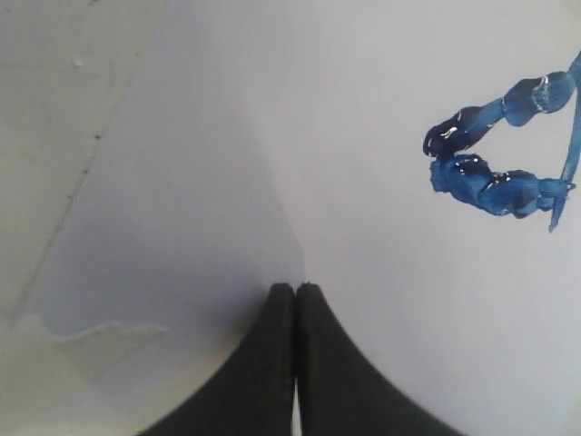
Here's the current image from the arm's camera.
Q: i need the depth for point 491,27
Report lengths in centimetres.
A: ~16.0 centimetres
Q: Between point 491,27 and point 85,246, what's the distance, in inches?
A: ~5.9 inches
